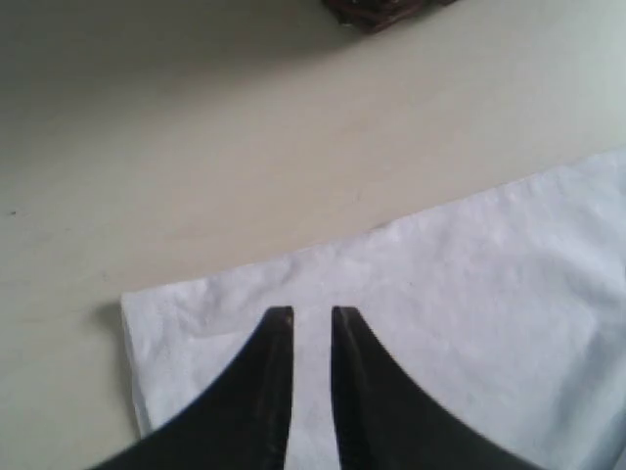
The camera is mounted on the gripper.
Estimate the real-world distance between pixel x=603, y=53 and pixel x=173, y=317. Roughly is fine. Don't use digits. Twenty-five centimetres.
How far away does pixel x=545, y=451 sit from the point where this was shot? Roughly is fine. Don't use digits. Twenty-two centimetres.
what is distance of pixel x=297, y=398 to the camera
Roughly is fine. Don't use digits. Twenty-one centimetres.
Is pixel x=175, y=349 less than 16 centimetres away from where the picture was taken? No.
